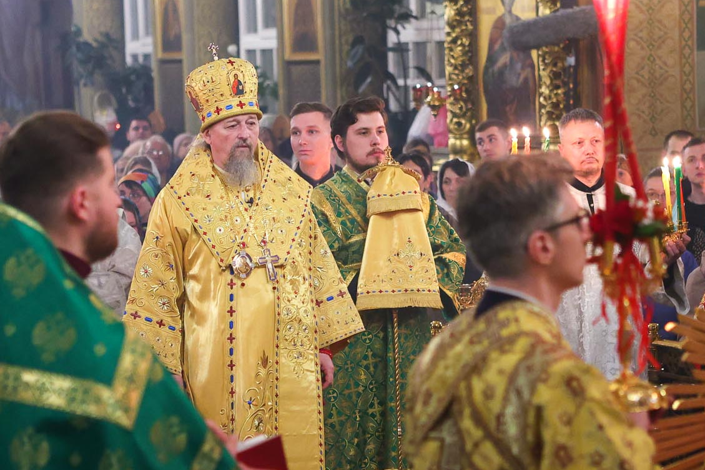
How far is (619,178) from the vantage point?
24.3 feet

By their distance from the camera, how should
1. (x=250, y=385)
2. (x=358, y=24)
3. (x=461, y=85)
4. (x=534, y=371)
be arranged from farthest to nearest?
(x=358, y=24)
(x=461, y=85)
(x=250, y=385)
(x=534, y=371)

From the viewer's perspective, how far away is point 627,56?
386 inches

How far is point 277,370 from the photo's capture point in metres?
5.05

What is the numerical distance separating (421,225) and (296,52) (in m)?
11.6

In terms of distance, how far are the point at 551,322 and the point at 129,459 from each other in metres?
0.80

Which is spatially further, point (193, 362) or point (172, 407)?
point (193, 362)

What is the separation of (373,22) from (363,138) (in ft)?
29.2

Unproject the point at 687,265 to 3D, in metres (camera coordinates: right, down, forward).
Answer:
(1.53, 0.14, 6.84)

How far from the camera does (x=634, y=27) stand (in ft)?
32.5

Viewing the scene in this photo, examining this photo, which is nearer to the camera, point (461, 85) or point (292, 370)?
point (292, 370)

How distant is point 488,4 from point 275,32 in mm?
9949

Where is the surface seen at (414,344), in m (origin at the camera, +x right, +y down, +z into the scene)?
(0.24, 0.42, 5.81)

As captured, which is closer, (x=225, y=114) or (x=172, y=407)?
(x=172, y=407)

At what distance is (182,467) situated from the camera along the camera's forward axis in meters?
2.72

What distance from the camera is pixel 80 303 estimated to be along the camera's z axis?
2.73 m

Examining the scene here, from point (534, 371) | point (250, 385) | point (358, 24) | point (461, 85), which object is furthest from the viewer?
point (358, 24)

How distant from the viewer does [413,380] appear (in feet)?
8.95

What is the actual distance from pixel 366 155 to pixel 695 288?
57.3 inches

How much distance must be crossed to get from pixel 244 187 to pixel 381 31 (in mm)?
9746

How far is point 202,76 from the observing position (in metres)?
5.12

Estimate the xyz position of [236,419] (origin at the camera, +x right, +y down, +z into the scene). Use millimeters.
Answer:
(-386, 613, 4983)

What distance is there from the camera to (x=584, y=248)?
2.61 metres
